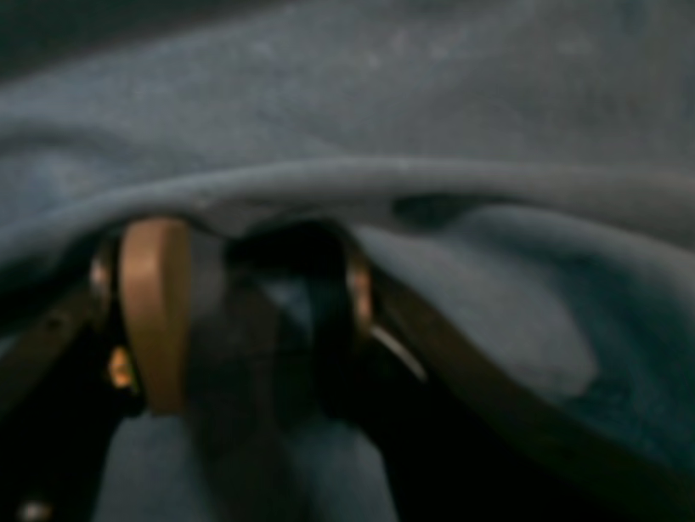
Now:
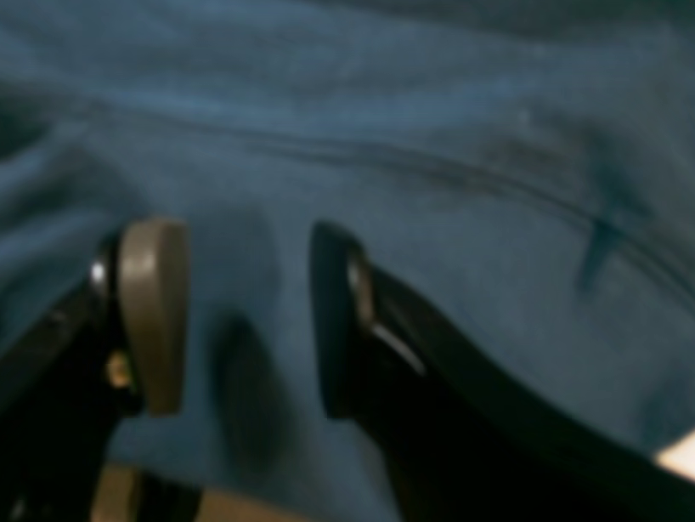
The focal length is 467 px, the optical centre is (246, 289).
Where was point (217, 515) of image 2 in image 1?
out of view
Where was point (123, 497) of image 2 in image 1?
out of view
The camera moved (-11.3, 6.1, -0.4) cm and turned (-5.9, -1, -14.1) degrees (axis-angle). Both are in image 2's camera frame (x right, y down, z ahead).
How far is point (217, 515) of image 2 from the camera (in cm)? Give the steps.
Match in image 1: out of view, so can't triangulate
Depth by eye ≈ 90.8 cm
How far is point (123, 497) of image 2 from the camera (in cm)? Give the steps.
Match in image 1: out of view, so can't triangulate
Depth by eye ≈ 93.0 cm
